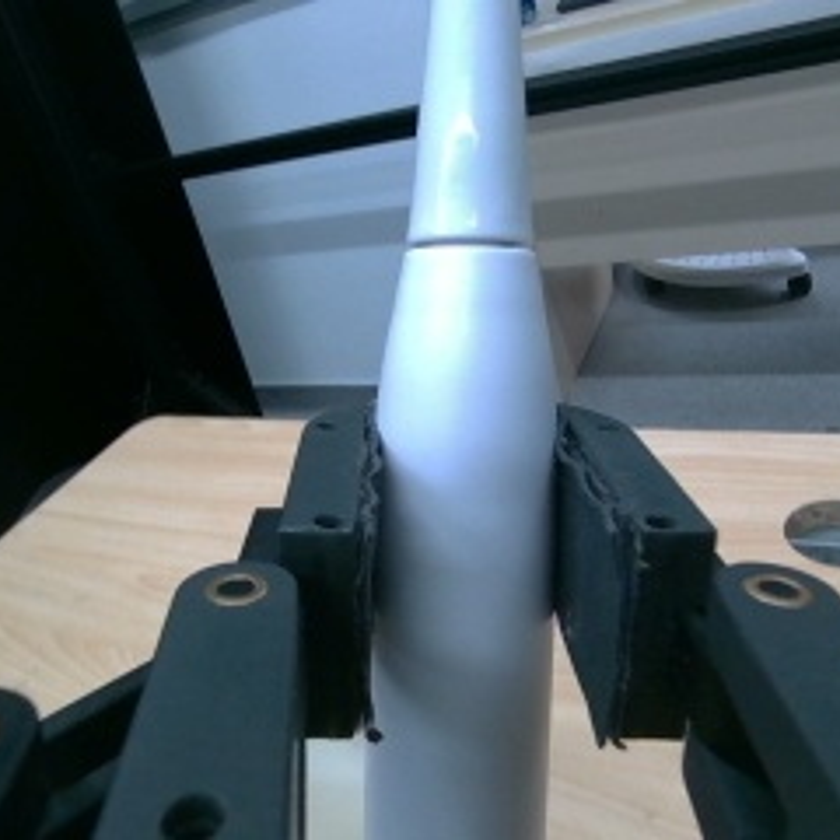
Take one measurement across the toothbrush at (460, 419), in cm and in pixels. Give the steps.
Real size ~ 2.3 cm
Edge pixels: (376, 418), (554, 422)
Apparent size = sqrt((554 - 376)**2 + (422 - 418)**2) = 178 px
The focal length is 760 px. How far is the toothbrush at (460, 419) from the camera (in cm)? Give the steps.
Depth = focal length * real size / apparent size = 760 * 2.3 / 178 = 9.8 cm
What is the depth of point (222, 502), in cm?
53.2
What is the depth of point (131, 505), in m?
0.558
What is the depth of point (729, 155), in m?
1.207
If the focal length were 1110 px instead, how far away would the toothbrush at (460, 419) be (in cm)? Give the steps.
Depth = focal length * real size / apparent size = 1110 * 2.3 / 178 = 14.3 cm
